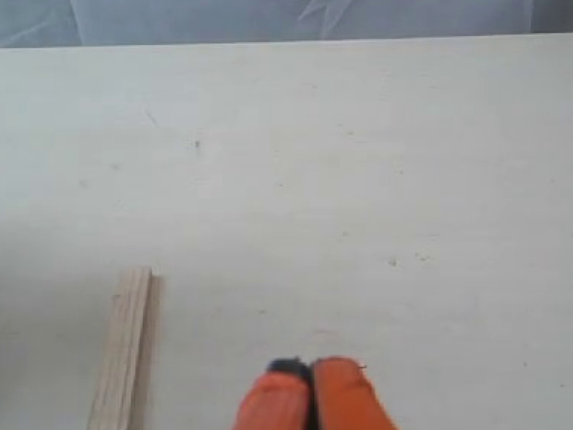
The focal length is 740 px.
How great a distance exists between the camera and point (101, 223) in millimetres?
460

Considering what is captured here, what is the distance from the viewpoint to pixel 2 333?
1.266 feet

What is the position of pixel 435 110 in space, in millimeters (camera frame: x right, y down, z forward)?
(113, -79, 557)

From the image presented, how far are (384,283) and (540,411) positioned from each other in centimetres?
10.7

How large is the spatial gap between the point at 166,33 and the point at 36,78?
208 millimetres

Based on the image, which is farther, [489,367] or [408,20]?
[408,20]

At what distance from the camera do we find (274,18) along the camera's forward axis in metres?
0.788

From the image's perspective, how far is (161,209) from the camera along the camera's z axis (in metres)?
0.468

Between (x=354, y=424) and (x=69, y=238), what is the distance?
381 millimetres

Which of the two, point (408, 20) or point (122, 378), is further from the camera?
point (408, 20)

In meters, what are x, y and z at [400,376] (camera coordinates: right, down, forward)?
(0.054, 0.076, 0.347)

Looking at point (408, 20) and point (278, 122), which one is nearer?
point (278, 122)

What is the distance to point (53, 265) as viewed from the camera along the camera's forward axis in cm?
42.8

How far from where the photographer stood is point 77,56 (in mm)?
665

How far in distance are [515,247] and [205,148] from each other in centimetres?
22.7

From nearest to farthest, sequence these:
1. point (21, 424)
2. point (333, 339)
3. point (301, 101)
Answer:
1. point (21, 424)
2. point (333, 339)
3. point (301, 101)

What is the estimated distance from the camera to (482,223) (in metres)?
0.440

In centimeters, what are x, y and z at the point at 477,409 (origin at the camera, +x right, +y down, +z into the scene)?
(8.5, 8.7, 32.9)

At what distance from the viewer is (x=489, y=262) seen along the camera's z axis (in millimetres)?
410

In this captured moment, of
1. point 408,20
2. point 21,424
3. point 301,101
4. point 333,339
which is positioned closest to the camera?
point 21,424

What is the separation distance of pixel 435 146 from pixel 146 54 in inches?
11.28

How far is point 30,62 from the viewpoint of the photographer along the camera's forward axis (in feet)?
2.156

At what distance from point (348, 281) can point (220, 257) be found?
7.6 centimetres
